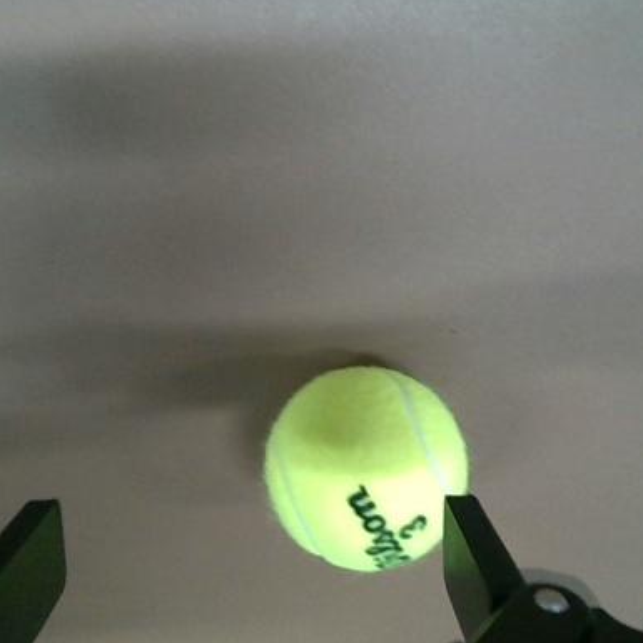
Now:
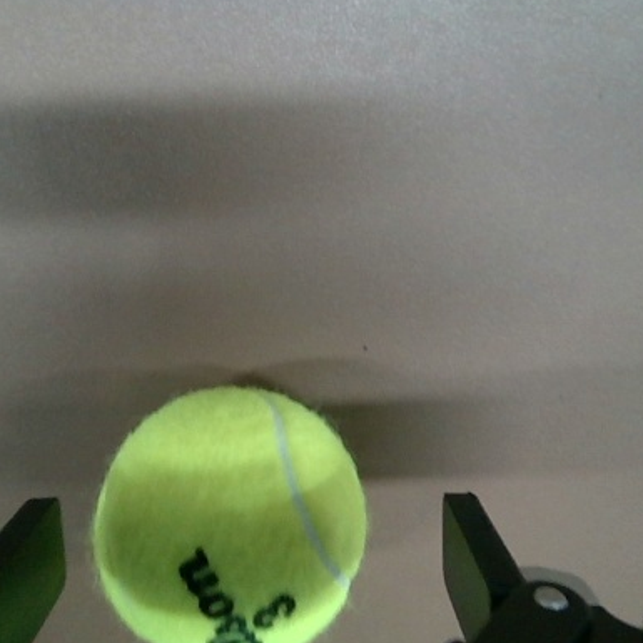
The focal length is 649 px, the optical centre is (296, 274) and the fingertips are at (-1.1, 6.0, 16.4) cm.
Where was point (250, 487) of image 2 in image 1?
[393, 441]
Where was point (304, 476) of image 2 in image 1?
[428, 431]
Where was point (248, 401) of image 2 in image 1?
[377, 378]
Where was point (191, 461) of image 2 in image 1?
[347, 424]
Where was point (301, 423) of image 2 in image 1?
[418, 392]
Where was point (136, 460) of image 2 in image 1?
[303, 424]
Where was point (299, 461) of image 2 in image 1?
[423, 421]
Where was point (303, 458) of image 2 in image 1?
[425, 418]
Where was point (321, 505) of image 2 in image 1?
[440, 451]
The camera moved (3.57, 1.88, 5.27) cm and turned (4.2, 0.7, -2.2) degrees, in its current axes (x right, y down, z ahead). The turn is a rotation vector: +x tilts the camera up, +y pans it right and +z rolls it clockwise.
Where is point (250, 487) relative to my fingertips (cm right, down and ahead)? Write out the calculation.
In image 1: (393, 441)
Lens distortion: small
With the camera's turn undone = (393, 441) rotated by (-4.2, -0.7, 2.2) degrees = (379, 496)
Parallax in x = 379 - 250 = 129 px
Pixels from centre = 379 - 296 = 83 px
Depth = (focal length × move right - pixels from centre × move ahead) / parallax = (649 × 3.57 - 83 × 5.27) / 129 = (2316.93 - 437.41) / 129 = 1879.52 / 129 = 14.6 cm
Right of the camera = (x - centre x) × depth / focal length = (250 - 296) × 14.6 / 649 = -1.0 cm
Down from the camera = (y - centre y) × depth / focal length = (487 - 274) × 14.6 / 649 = 4.8 cm
From the fingertips = (right, down, depth) - fingertips = (-1.0, 4.8, 14.6) - (-1.1, 6.0, 16.4) = (0.1, -1.2, -1.8) cm
Between the fingers? maybe
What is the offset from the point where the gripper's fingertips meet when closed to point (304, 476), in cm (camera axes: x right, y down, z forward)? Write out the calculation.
In image 1: (428, 431)
Lens distortion: small
With the camera's turn undone = (428, 431) rotated by (-4.2, -0.7, 2.2) degrees = (415, 487)
Parallax in x = 415 - 304 = 111 px
Pixels from centre = 415 - 296 = 119 px
Depth = (focal length × move right - pixels from centre × move ahead) / parallax = (649 × 3.57 - 119 × 5.27) / 111 = (2316.93 - 627.13) / 111 = 1689.8 / 111 = 15.2 cm
Right of the camera = (x - centre x) × depth / focal length = (304 - 296) × 15.2 / 649 = 0.2 cm
Down from the camera = (y - centre y) × depth / focal length = (476 - 274) × 15.2 / 649 = 4.7 cm
From the fingertips = (right, down, depth) - fingertips = (0.2, 4.7, 15.2) - (-1.1, 6.0, 16.4) = (1.3, -1.3, -1.2) cm
Between the fingers? maybe
